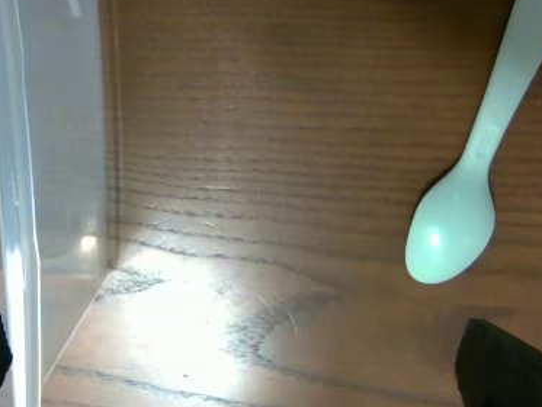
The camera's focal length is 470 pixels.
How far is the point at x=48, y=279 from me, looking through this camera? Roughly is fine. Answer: 9 inches.
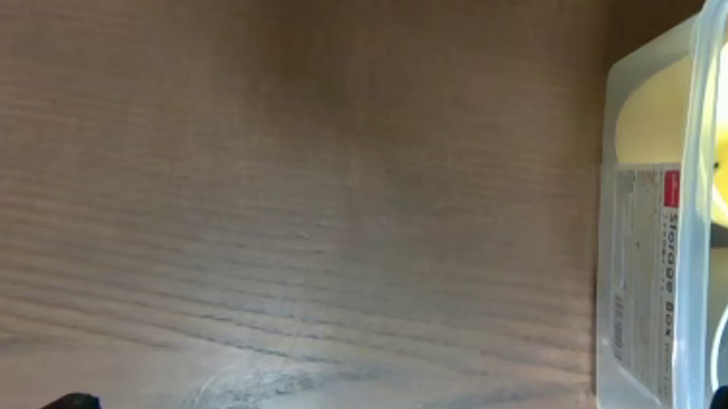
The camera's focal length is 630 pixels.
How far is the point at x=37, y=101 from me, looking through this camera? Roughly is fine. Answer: 10 inches.
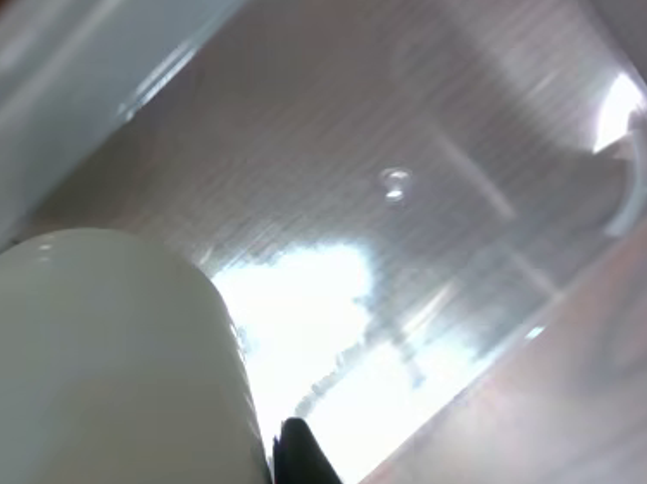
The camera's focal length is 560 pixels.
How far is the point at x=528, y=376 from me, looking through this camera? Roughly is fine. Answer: 9 inches.
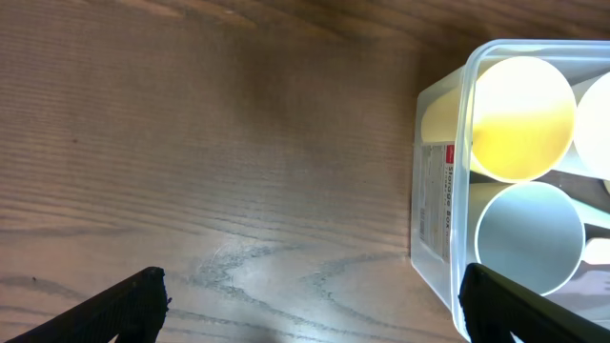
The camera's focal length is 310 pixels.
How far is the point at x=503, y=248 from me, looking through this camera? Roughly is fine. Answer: 10 inches.
